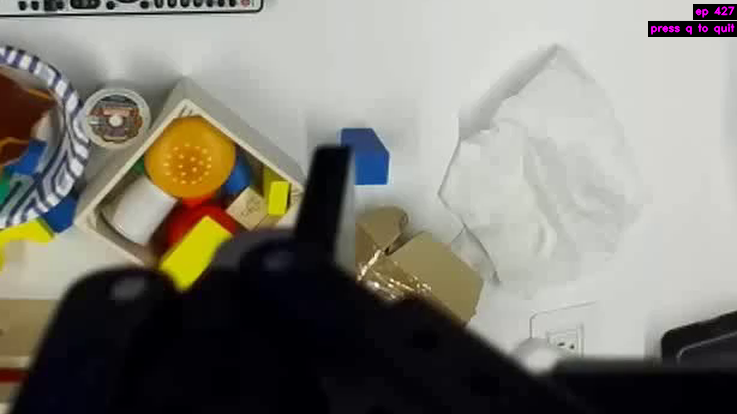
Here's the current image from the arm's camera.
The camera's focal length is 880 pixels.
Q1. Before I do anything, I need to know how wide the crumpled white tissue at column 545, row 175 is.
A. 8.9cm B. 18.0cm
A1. B

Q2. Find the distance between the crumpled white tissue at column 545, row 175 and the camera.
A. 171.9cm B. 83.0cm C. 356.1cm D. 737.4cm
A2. B

